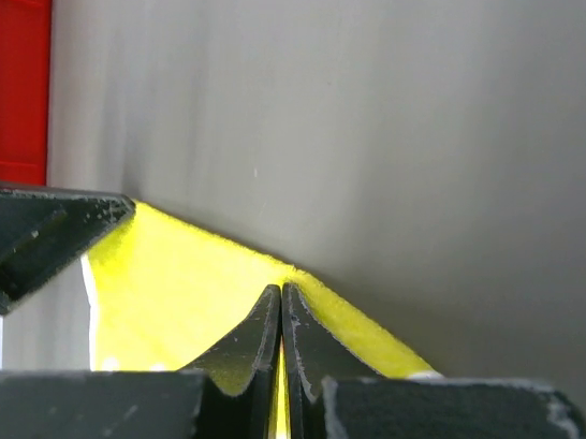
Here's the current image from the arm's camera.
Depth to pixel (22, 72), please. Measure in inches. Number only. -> 15.2
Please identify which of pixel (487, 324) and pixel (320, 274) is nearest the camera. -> pixel (487, 324)
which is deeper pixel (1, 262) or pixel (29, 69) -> pixel (29, 69)
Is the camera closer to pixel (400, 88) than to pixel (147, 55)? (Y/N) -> Y.
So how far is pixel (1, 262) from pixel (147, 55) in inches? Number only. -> 5.5
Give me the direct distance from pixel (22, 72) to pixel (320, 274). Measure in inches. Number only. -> 15.1
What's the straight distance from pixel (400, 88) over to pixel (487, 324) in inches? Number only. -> 2.7
